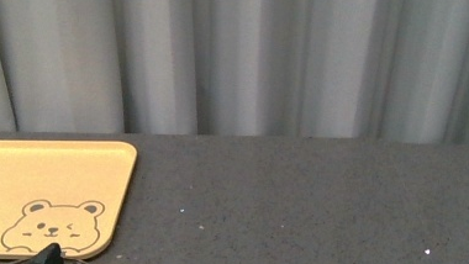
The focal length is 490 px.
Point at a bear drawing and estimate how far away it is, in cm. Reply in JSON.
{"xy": [68, 226], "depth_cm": 54.3}
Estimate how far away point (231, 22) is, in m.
0.673
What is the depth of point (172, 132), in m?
0.742
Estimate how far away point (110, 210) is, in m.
0.569
